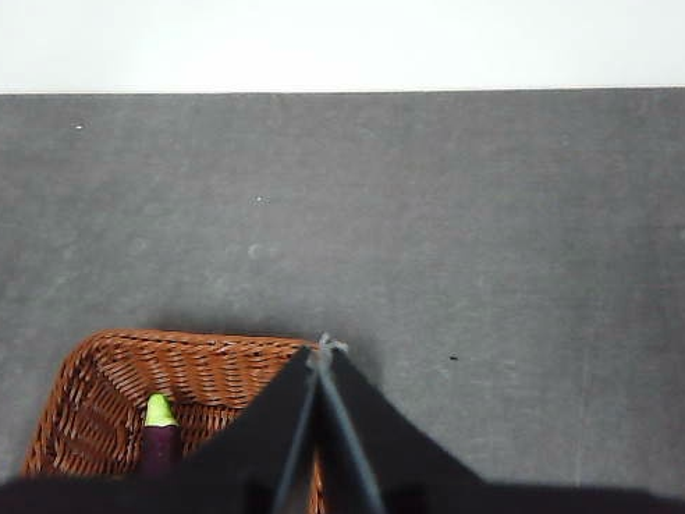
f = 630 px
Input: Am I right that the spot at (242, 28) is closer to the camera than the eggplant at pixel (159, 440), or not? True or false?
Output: False.
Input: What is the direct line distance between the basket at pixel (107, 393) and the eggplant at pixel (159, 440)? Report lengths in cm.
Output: ~6.1 cm.
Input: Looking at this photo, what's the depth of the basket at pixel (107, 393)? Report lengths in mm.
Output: ~436 mm.
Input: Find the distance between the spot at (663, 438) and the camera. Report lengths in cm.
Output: ~43.1 cm.
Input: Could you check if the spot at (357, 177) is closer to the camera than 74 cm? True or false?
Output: True.
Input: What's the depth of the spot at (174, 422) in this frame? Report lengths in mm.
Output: ~411 mm.
